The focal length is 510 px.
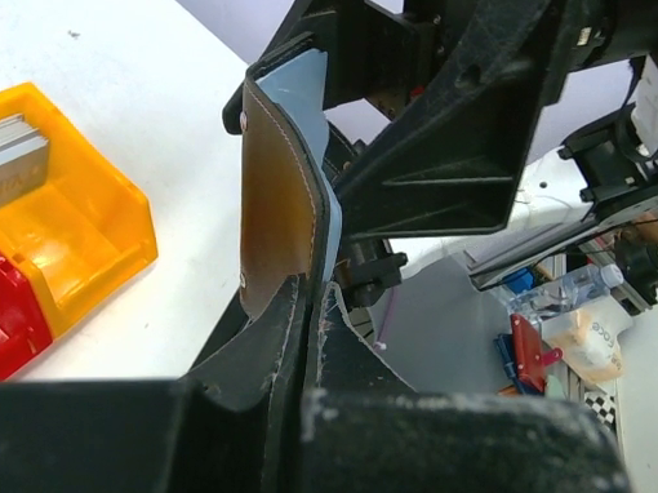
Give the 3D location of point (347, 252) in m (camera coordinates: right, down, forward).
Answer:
(0.019, 0.005, 0.502)

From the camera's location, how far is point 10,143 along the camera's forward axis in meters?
0.408

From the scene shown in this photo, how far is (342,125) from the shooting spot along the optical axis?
791mm

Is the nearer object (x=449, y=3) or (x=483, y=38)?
(x=483, y=38)

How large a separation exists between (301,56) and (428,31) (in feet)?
0.187

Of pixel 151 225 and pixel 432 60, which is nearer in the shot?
pixel 432 60

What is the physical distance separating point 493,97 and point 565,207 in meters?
0.337

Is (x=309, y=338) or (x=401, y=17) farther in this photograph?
(x=401, y=17)

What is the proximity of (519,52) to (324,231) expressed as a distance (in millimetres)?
87

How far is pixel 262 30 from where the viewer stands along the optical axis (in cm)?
73.7

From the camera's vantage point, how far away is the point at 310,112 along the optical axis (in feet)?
0.800

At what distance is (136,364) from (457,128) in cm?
38.2

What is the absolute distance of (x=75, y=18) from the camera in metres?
0.579

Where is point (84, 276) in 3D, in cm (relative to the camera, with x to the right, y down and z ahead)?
(-21.9, 2.7, 45.2)

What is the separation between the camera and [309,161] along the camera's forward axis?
0.445 ft

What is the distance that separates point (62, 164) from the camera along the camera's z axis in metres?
0.450

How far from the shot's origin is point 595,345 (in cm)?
85.9

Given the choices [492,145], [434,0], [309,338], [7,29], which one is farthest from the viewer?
[7,29]

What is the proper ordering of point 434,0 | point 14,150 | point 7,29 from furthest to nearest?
point 7,29 → point 14,150 → point 434,0

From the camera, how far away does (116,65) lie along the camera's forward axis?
58.6 cm

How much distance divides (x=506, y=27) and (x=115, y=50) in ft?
1.868

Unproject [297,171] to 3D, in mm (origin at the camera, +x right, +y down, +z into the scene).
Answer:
(-8, -20, 135)

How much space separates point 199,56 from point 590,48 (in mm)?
575
